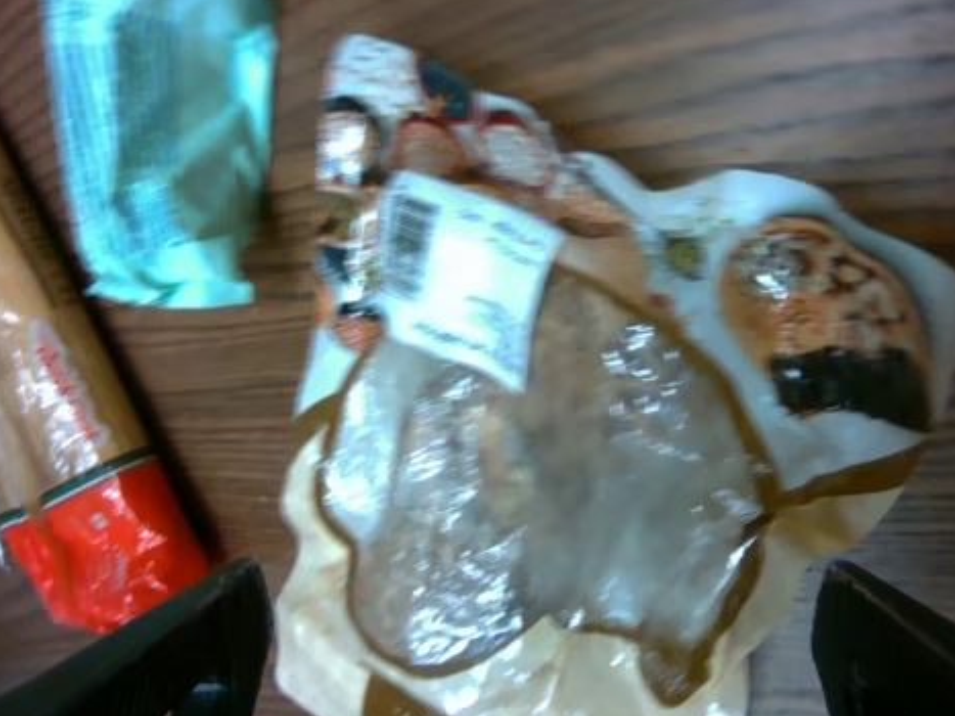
end effector tip to the teal packet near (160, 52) distance: 171 millimetres
